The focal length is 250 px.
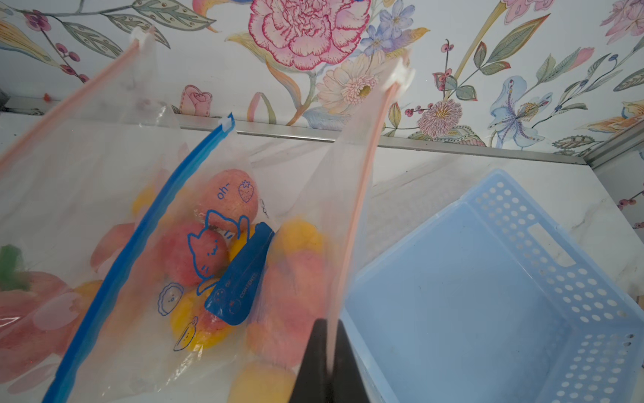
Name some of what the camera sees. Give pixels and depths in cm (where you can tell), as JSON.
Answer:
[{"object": "zip-top bag", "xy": [314, 191]}, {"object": "peach", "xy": [226, 197], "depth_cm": 24.6}]

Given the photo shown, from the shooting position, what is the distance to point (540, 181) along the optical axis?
0.51 metres

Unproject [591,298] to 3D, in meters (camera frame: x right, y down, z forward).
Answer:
(0.368, 0.124, 0.337)

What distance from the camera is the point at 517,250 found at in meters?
0.39

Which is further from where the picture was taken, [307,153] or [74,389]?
[307,153]

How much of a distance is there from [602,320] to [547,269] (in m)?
0.08

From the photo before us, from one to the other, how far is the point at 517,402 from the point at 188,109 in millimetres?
596

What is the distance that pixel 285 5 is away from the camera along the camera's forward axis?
30.3 centimetres

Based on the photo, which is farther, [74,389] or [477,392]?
[477,392]

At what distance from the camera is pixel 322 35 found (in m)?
0.34

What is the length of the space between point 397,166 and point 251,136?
25.6 centimetres

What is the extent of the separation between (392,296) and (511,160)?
0.42 metres

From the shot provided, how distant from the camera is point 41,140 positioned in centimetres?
14.4

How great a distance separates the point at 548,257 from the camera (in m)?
0.36

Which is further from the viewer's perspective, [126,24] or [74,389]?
[126,24]

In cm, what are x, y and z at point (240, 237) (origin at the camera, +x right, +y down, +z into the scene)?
(-8.0, 3.3, 25.1)

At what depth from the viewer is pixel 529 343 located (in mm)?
345

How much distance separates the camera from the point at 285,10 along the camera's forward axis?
30.8 centimetres
